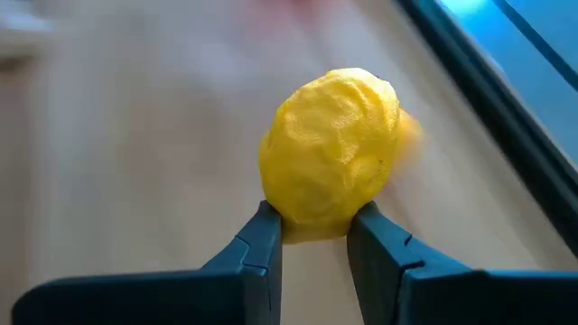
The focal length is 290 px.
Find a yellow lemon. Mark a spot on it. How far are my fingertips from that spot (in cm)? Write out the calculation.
Where the fingertips would meet: at (323, 213), depth ≈ 10.9 cm
Yellow lemon: at (330, 149), depth ≈ 8.8 cm
Forward = object depth - fingertip depth = 8.8 - 10.9 = -2.1 cm
Right of the fingertips ≈ 0.0 cm
Down from the fingertips ≈ -2.3 cm
Total distance = √(forward² + right² + down²) = √((-2.1)² + 0.0² + (-2.3)²) = 3.1 cm
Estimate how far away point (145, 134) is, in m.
0.218
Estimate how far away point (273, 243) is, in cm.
7.0
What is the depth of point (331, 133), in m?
0.089
